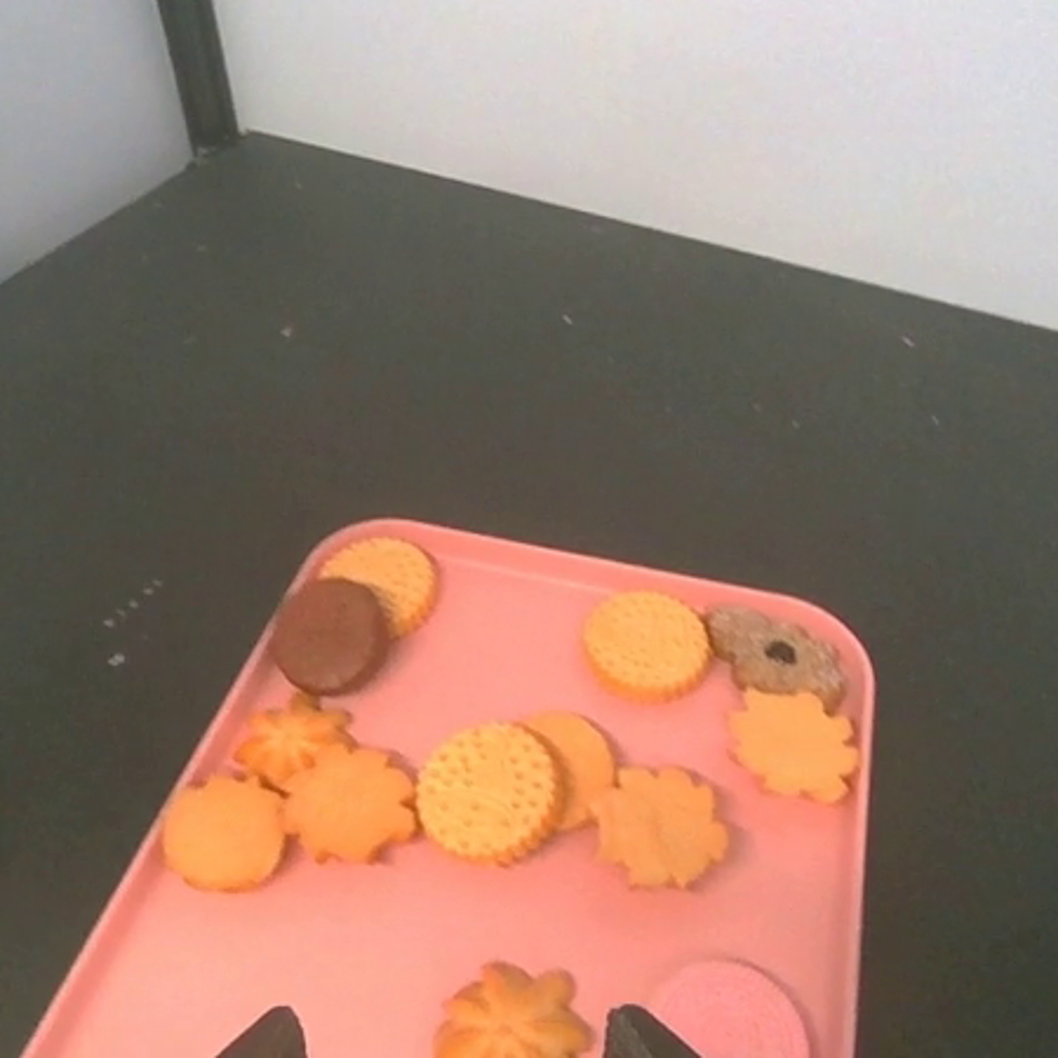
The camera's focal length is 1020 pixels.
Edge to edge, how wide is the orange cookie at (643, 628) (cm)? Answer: 4.5 cm, roughly.
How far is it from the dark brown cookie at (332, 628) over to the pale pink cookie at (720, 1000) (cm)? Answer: That's roughly 17.6 cm.
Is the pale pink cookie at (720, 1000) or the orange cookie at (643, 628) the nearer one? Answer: The closer one is the pale pink cookie.
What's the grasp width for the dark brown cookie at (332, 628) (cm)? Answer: It's about 4.4 cm across.
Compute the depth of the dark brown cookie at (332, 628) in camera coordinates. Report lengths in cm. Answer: 37.6 cm.
